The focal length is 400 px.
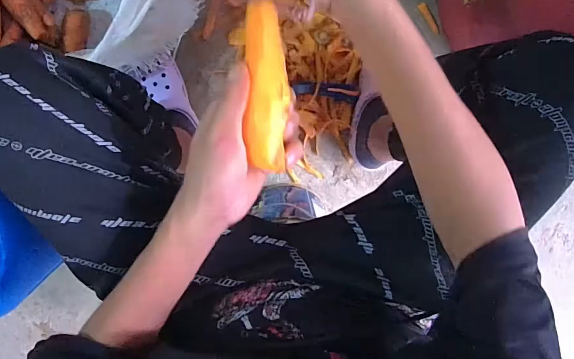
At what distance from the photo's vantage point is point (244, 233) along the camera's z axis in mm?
392

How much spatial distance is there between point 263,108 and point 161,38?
0.386 metres

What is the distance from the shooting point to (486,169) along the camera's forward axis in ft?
0.864

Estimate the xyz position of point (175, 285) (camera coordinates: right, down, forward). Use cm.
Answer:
(-9.2, 9.2, 32.4)

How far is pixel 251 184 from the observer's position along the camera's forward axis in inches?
12.40

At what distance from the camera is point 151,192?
0.346 m

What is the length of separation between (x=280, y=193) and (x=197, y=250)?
39.7cm

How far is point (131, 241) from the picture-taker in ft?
1.097

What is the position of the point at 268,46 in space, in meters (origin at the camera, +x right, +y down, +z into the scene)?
(-0.012, -0.096, 0.281)

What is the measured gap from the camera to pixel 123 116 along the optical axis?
14.56 inches

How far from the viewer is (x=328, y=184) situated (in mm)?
742

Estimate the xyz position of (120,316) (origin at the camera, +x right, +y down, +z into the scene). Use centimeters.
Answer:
(-13.5, 11.9, 30.2)

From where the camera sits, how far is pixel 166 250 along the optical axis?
0.986ft

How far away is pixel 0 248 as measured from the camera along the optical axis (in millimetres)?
427
